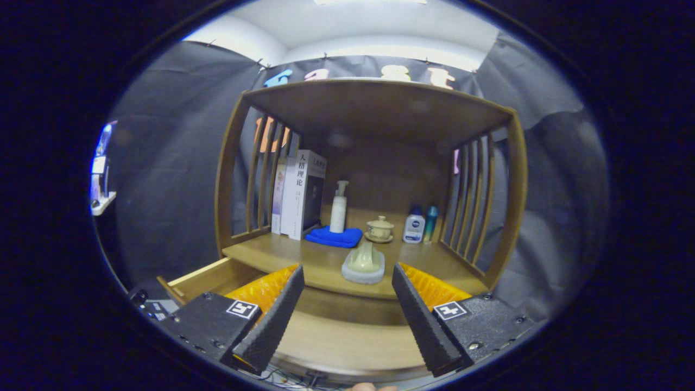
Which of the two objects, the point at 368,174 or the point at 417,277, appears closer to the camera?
the point at 417,277

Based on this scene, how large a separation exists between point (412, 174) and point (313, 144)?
0.39 m

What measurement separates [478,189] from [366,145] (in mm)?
401

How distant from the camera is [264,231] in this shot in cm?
43.7

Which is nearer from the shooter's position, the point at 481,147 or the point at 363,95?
the point at 363,95

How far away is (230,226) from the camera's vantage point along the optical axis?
306mm

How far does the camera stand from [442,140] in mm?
447

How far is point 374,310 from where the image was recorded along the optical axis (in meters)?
0.31

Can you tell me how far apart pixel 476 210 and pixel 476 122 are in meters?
0.25

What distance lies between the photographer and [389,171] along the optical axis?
0.58 m

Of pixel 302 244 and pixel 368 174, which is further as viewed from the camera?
pixel 368 174

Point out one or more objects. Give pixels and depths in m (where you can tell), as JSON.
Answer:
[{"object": "countertop", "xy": [304, 260], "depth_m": 0.328}, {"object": "blue cloth", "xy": [334, 237], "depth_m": 0.462}, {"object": "lidded ceramic cup", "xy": [380, 229], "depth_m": 0.495}, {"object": "top shelf", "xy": [380, 106], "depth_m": 0.316}, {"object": "pulled-out wooden drawer", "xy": [347, 339]}, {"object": "white pump bottle", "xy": [339, 208], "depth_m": 0.556}]

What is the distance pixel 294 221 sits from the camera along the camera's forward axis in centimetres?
44.8

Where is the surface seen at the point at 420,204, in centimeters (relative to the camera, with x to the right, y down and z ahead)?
(23.0, 2.3, 56.1)

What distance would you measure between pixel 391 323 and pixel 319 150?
2.125 feet

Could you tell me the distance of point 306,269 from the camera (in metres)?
0.29

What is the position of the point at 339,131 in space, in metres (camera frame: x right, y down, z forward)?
(-0.042, -0.239, 0.504)

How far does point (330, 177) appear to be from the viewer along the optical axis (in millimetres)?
616
